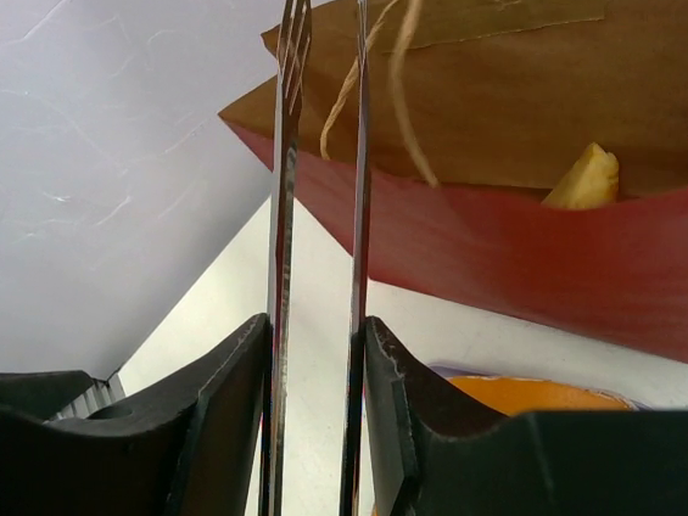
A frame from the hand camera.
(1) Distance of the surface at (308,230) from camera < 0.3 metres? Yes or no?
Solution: no
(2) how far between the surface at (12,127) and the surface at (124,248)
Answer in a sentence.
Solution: Measured point to point, the surface at (12,127) and the surface at (124,248) are 0.202 metres apart.
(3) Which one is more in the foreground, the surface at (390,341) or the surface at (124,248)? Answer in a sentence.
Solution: In the comparison between the surface at (390,341) and the surface at (124,248), the closer to the camera is the surface at (390,341).
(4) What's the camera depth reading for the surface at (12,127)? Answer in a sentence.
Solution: The surface at (12,127) is at a depth of 0.507 metres.
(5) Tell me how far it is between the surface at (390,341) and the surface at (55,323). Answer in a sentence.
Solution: The estimated distance from the surface at (55,323) to the surface at (390,341) is 0.675 metres.
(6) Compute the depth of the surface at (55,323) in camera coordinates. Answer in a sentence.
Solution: The surface at (55,323) appears at a camera distance of 0.648 metres.
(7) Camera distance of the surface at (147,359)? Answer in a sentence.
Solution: Seen from the camera, the surface at (147,359) lies at a depth of 0.687 metres.
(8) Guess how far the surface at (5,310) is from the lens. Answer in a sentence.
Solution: The scene depth at the surface at (5,310) is 0.600 metres.
